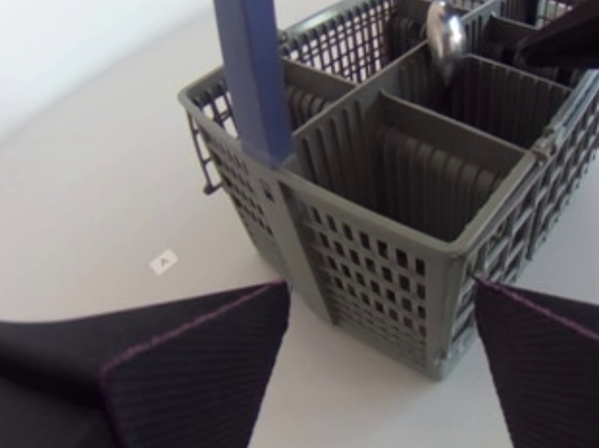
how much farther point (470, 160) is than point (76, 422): 11.7 cm
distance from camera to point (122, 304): 27.4 cm
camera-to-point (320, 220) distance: 15.1 cm
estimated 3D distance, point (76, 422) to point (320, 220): 11.6 cm
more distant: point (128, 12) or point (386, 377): Point (128, 12)
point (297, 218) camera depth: 15.9 cm
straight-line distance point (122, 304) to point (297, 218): 17.5 cm
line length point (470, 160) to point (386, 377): 11.6 cm
